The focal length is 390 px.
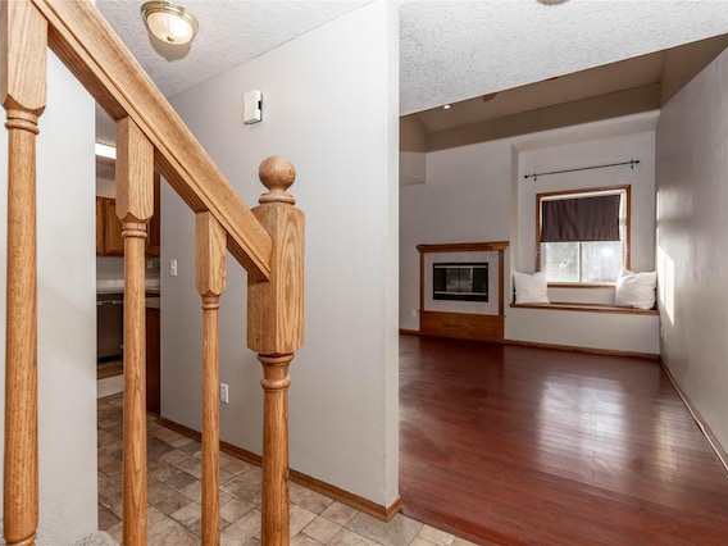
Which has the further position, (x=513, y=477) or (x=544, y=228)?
(x=544, y=228)

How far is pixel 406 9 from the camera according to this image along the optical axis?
1.86m

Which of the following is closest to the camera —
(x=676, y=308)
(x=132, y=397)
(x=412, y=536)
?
(x=132, y=397)

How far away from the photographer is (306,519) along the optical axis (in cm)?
178

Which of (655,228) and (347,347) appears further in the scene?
(655,228)

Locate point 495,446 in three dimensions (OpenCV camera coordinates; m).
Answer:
(0.82, 1.09, 2.49)

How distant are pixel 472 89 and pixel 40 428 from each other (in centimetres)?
296

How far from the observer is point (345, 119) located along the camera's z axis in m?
1.92

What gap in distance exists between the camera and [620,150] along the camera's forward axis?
18.4 ft

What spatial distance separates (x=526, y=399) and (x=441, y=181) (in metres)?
4.02

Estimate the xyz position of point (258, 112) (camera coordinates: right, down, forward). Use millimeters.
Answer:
(-606, -918, 2233)

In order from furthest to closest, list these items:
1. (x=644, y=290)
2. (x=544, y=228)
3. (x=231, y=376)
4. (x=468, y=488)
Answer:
(x=544, y=228)
(x=644, y=290)
(x=231, y=376)
(x=468, y=488)

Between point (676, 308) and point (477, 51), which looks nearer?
point (477, 51)

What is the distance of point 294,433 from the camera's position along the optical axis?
7.01ft

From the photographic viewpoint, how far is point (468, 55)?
230 cm

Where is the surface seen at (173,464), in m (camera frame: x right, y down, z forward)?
(-1.11, 1.11, 2.25)

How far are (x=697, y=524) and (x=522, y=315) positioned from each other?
157 inches

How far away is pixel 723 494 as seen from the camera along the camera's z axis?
2.01 metres

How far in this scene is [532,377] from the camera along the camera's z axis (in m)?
4.05

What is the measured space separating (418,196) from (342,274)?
16.4 feet

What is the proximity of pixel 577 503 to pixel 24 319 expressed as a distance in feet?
7.49

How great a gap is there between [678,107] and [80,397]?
506 cm

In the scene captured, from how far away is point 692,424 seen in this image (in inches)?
112
